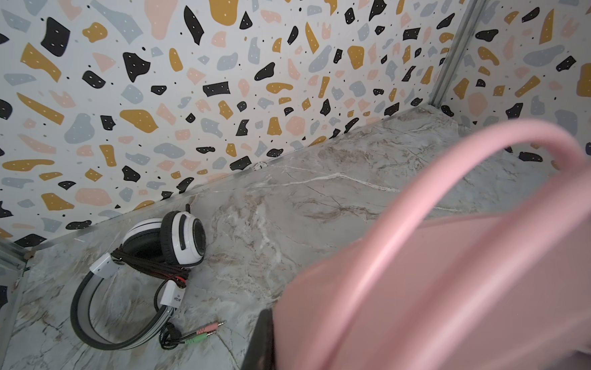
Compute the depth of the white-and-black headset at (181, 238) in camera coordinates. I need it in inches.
approximately 14.4 inches
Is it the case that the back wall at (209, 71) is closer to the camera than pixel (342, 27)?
yes
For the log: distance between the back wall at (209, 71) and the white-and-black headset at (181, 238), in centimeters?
approximately 29.8 centimeters
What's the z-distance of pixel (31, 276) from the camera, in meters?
approximately 0.416 meters
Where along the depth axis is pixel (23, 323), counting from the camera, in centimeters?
approximately 36.3 centimeters
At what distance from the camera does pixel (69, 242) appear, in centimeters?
approximately 46.2 centimeters
